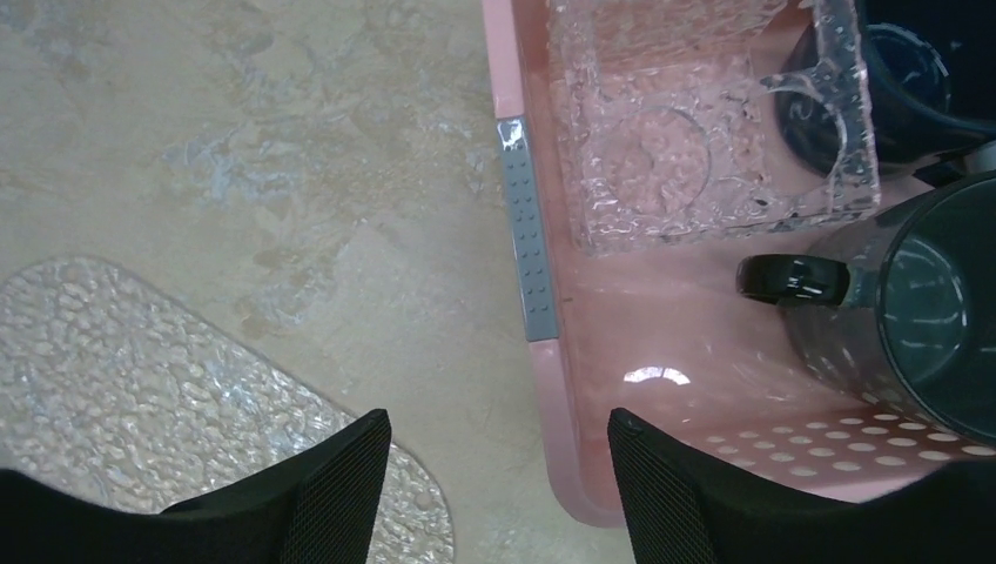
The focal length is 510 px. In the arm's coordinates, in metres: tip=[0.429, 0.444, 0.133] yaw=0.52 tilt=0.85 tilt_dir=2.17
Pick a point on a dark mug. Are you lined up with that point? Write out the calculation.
Dark mug: at (928, 253)
Spot straight below the gripper: (520, 384)
Offset right in the image ≈ 0.183 m
Offset up in the image ≈ 0.059 m
Image right, in the arm's axes = (cos(yaw), sin(yaw)) = (cos(0.52), sin(0.52)) = (0.868, 0.497)
Image up, in the arm's axes = (-sin(yaw), cos(yaw)) = (-0.497, 0.868)
Move = offset right × image right + offset up × image up = 0.183 × (0.868, 0.497) + 0.059 × (-0.497, 0.868) = (0.130, 0.142) m
Goal = tip + move = (0.429, 0.444) + (0.130, 0.142) = (0.559, 0.586) m
Length of the move = √(0.130² + 0.142²) = 0.193 m
Lined up (within 0.02 m)? 0.193 ≥ 0.02, so no
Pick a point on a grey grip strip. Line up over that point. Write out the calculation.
Grey grip strip: at (513, 135)
Spot straight below the gripper: (520, 384)
Offset right in the image ≈ 0.003 m
Offset up in the image ≈ 0.093 m
Image right, in the arm's axes = (cos(yaw), sin(yaw)) = (cos(0.52), sin(0.52)) = (0.868, 0.497)
Image up, in the arm's axes = (-sin(yaw), cos(yaw)) = (-0.497, 0.868)
Move = offset right × image right + offset up × image up = 0.003 × (0.868, 0.497) + 0.093 × (-0.497, 0.868) = (-0.044, 0.082) m
Goal = tip + move = (0.429, 0.444) + (-0.044, 0.082) = (0.385, 0.526) m
Length of the move = √((-0.044)² + 0.082²) = 0.093 m
Lined up before moving (within 0.02 m)? 0.093 ≥ 0.02, so no
